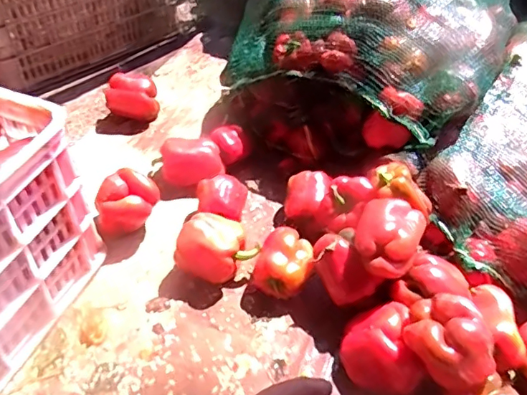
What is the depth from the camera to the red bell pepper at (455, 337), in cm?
64.4
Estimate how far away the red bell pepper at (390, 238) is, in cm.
72.7
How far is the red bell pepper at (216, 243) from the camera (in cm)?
80.3
